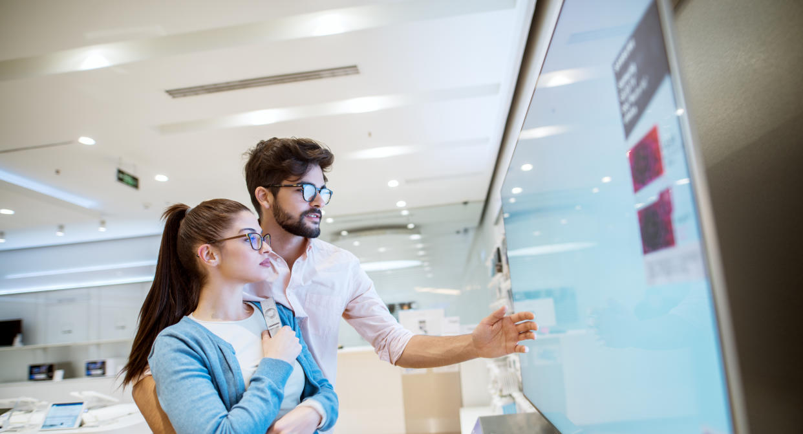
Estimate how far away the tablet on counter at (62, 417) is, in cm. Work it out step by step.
Opposite edges: (40, 429), (83, 402)
True size ≈ 37.2 cm
Size in pixels = √((83 - 40)² + (429 - 402)²) = 51 px
Focal length ≈ 470 px
Distance from the camera = focal length × true size / size in pixels = 470 × 37.2 / 51 = 342.8 cm
